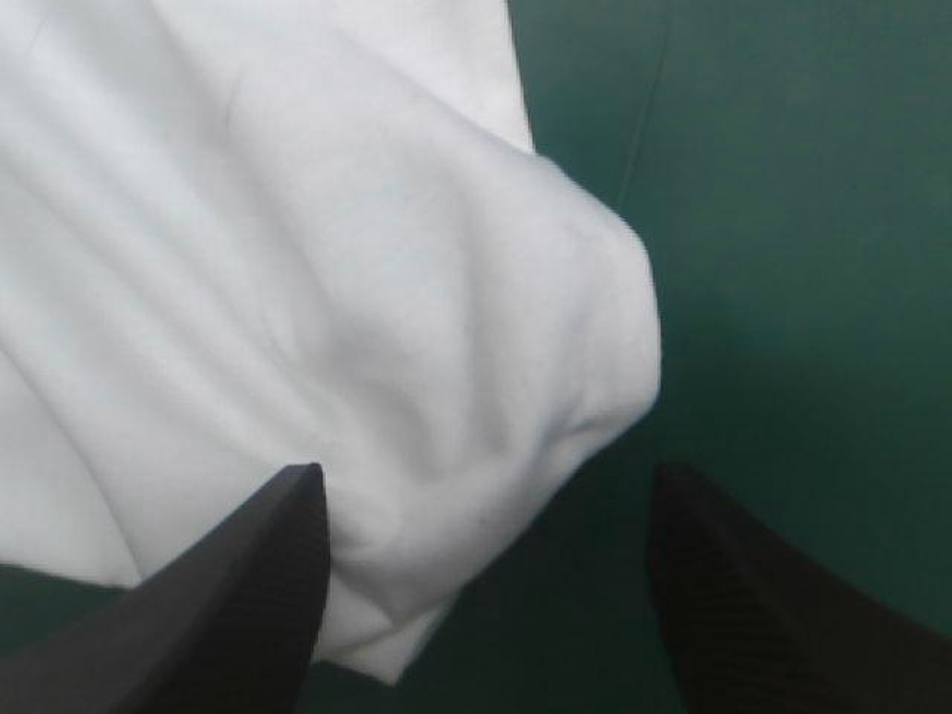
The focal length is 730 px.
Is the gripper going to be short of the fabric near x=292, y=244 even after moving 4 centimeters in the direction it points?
no

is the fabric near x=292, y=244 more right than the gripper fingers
no

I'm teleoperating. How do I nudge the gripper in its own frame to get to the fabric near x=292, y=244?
left by 3.3 centimeters, up by 4.1 centimeters, forward by 2.1 centimeters

